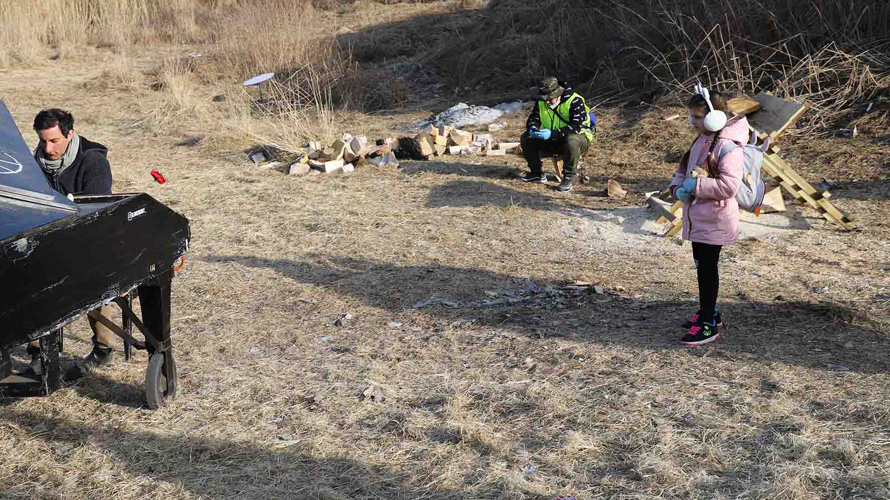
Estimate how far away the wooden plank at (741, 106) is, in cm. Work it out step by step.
Edge pixels: (726, 106), (760, 106)
Physical size ≈ 29.5 cm
Apparent size = 760 − 726 = 34 px
Focal length ≈ 890 px
Depth = focal length × physical size ÷ apparent size = 890 × 29.5 ÷ 34 = 772.2 cm
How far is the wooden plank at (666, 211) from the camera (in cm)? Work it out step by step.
Edge pixels: (647, 209), (681, 209)
Physical size ≈ 30.1 cm
Apparent size = 681 − 647 = 34 px
Depth = focal length × physical size ÷ apparent size = 890 × 30.1 ÷ 34 = 787.9 cm
